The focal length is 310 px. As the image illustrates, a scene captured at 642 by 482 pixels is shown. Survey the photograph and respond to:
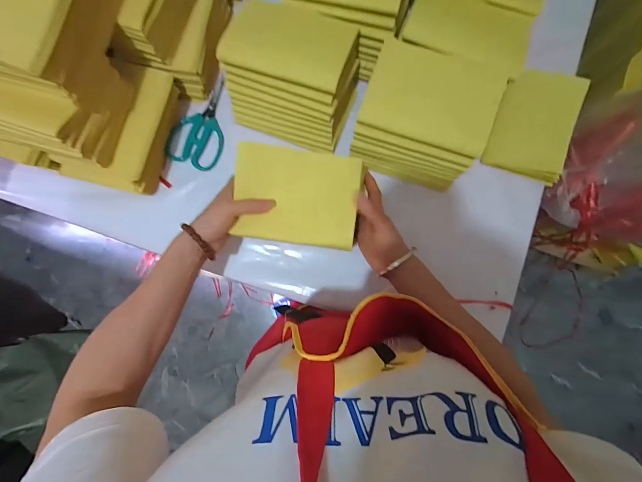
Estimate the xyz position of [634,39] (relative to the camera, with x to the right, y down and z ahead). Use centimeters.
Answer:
(51.4, -33.1, 51.6)

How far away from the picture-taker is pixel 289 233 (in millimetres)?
422

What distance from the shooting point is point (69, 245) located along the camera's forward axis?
141.1 centimetres

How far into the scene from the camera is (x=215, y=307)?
1353mm

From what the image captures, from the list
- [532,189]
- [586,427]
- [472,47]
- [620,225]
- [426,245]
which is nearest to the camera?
[472,47]

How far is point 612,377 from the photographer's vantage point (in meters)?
1.370

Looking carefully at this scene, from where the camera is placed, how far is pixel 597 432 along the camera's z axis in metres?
1.304

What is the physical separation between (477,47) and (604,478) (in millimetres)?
460

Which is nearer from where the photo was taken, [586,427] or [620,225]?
[620,225]

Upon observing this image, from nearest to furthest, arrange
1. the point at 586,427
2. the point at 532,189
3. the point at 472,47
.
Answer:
the point at 472,47
the point at 532,189
the point at 586,427

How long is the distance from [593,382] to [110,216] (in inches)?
72.91

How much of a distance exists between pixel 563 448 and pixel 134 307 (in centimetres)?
38.9

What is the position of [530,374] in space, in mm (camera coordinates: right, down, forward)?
(944, 600, 1418)

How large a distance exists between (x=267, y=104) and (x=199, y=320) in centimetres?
114.7

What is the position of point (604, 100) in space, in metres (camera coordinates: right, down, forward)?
(0.479, -0.238, 0.531)

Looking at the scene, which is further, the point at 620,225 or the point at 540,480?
the point at 620,225

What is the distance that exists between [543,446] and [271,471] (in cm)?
16.6

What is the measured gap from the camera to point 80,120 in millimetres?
366

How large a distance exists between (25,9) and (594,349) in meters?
1.997

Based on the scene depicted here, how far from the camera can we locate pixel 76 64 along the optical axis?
1.107 feet

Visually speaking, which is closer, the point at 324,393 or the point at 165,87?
the point at 324,393

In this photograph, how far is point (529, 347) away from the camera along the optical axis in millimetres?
1400

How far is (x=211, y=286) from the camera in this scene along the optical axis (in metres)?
1.352
